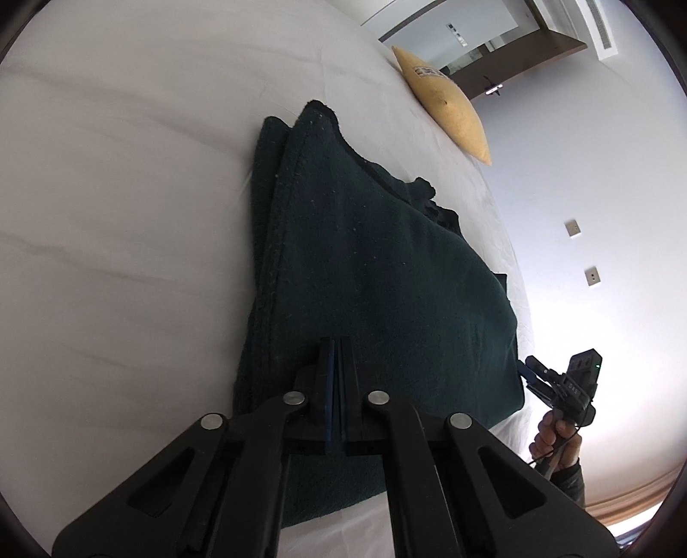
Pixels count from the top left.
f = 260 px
Between the spot at pixel (x=281, y=407) and the spot at pixel (x=511, y=262), the object deeper in the scene is the spot at pixel (x=511, y=262).
From where the picture was taken, the spot at pixel (x=367, y=283) is about 170 millimetres away.
Along the camera's viewing axis, the spot at pixel (x=384, y=220) is 203 millimetres out.
The photo places the spot at pixel (x=326, y=273) at a depth of 151 millimetres.
The estimated distance from the spot at pixel (x=367, y=283) to the spot at pixel (x=326, y=273) is 32 millimetres.
The spot at pixel (x=432, y=146) is at a depth of 492 millimetres.
From the viewpoint of this photo, the spot at pixel (x=341, y=86) is 295 millimetres away.
The spot at pixel (x=511, y=262) and the spot at pixel (x=432, y=146) are 477 millimetres apart.
